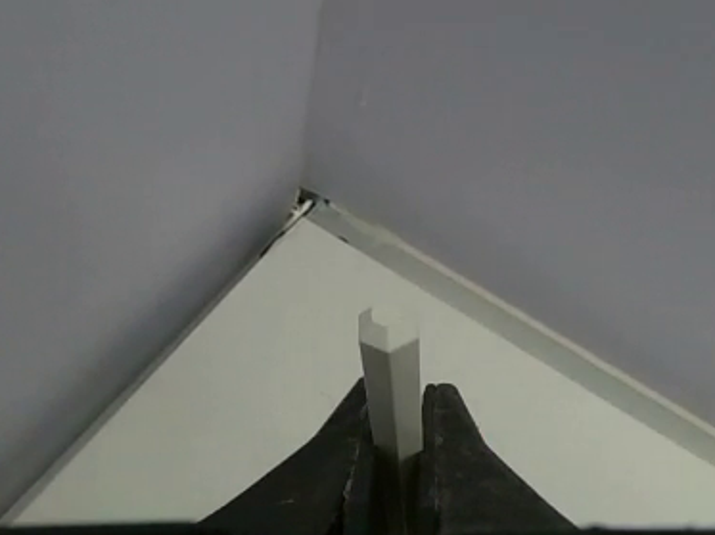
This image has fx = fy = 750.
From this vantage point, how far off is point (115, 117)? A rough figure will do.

36cm.

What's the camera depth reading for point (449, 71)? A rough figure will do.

47cm.

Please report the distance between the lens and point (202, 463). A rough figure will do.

45cm.

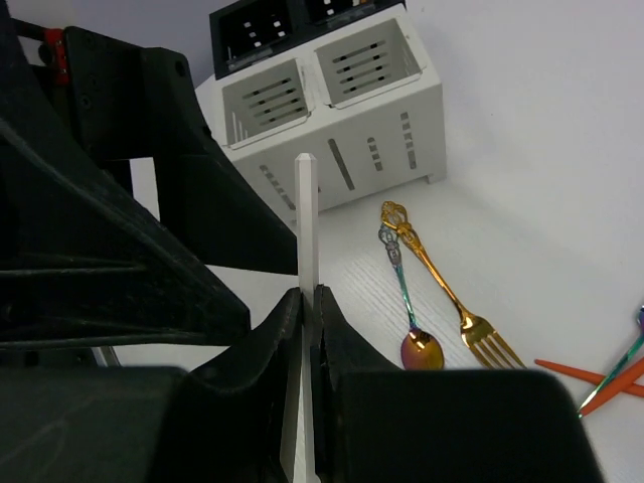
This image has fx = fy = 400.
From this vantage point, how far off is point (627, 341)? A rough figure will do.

30cm.

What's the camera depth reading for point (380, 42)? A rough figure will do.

36cm.

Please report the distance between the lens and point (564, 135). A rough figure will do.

39cm.

